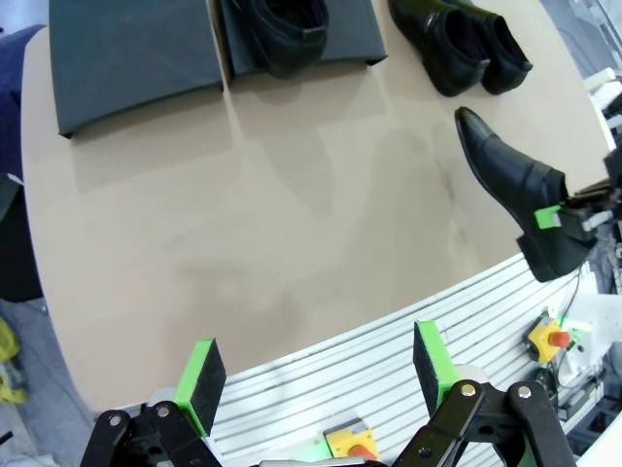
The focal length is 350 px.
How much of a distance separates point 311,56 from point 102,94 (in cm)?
24.9

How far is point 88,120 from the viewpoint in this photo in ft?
1.126

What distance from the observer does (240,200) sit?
0.441 m

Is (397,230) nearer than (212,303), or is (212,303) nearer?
(212,303)

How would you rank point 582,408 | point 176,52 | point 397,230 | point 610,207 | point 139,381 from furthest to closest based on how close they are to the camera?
point 582,408
point 397,230
point 139,381
point 176,52
point 610,207

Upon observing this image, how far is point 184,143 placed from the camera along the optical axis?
1.410ft

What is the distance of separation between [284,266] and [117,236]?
21.9 cm

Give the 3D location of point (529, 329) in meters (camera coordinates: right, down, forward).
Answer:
(0.500, 0.207, 0.696)

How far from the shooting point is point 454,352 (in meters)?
0.644

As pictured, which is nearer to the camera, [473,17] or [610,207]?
[610,207]

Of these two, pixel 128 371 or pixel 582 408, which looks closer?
pixel 128 371

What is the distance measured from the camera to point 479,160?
1.393 feet

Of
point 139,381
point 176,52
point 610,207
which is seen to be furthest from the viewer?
point 139,381

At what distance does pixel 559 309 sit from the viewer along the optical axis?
0.722 m

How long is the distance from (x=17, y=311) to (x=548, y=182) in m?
1.748

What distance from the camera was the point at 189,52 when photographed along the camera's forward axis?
0.366 meters

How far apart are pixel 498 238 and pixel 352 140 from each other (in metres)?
0.289

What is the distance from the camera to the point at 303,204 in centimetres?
45.9

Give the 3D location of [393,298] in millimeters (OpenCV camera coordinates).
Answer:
(110, 81, 476)

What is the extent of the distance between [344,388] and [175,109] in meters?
0.524

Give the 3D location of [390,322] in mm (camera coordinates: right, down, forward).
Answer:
(139, 149, 617)

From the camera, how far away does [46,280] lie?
0.369 metres

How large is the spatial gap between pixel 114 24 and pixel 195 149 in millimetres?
203
